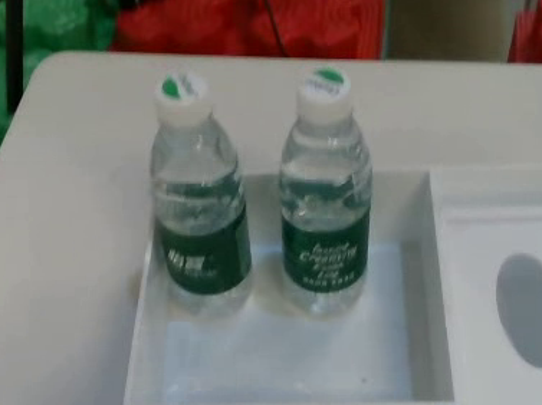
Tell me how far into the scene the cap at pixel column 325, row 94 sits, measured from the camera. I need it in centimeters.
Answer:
Estimated at 49.4cm.
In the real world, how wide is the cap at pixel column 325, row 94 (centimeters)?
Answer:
Somewhere near 2.9cm.
